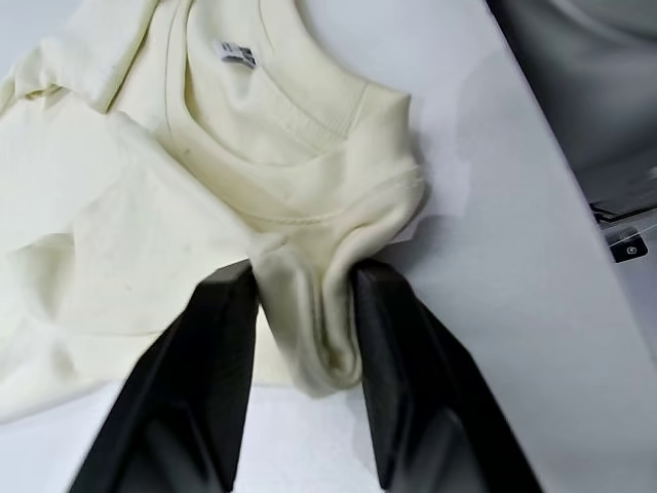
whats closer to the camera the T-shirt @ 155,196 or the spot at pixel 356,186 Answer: spot at pixel 356,186
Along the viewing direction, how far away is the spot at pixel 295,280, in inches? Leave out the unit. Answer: 3.2
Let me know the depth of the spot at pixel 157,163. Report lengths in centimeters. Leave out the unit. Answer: 14.3
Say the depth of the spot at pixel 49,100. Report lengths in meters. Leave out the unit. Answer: 0.220
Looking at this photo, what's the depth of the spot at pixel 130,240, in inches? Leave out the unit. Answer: 6.0
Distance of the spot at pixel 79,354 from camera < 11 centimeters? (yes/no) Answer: No
